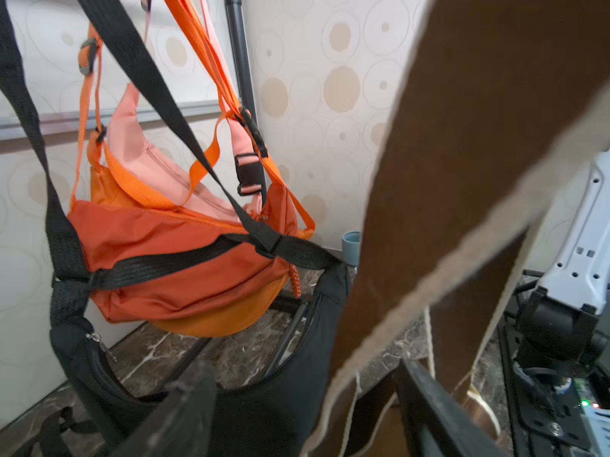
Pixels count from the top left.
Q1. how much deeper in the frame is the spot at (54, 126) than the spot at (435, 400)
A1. 37.8 cm

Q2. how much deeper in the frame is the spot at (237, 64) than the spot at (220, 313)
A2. 44.3 cm

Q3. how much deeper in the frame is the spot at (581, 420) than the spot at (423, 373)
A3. 26.6 cm

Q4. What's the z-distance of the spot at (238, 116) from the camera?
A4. 33.2 cm

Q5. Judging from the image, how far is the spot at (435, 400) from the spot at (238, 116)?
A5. 34.2 cm

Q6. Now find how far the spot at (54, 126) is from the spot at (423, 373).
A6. 62.7 cm

